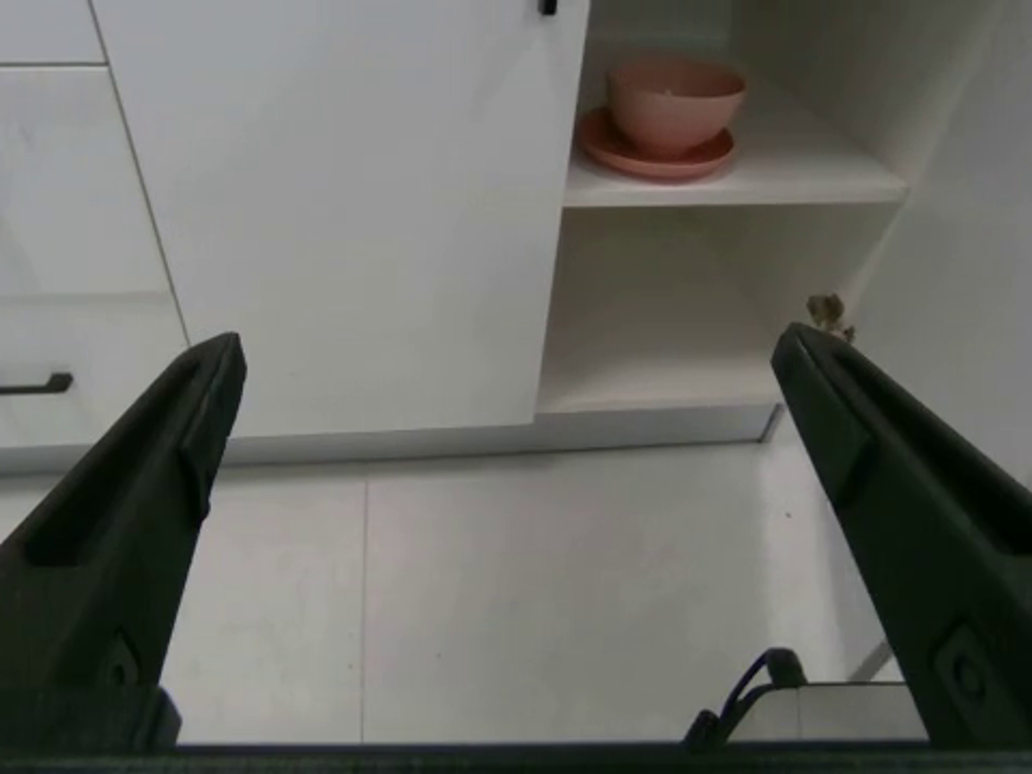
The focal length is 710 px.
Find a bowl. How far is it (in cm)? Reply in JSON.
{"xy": [693, 117], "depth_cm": 71.7}
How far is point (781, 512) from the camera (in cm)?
91.9
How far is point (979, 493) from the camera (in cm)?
8.8
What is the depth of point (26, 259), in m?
0.678
